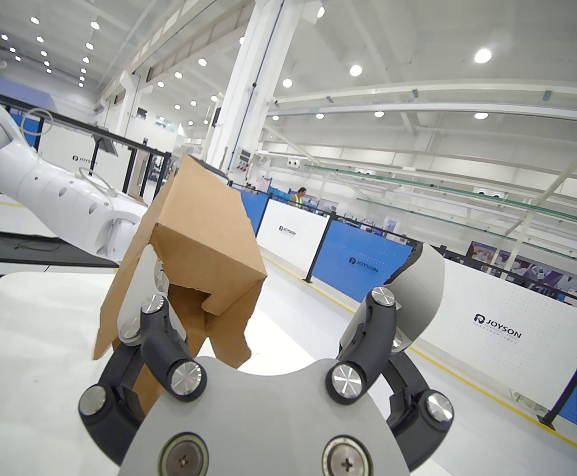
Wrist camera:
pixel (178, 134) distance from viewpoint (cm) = 615
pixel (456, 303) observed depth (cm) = 208
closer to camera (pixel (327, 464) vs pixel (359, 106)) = pixel (327, 464)
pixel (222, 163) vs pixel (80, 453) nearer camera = pixel (80, 453)
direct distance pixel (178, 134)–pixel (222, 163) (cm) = 304
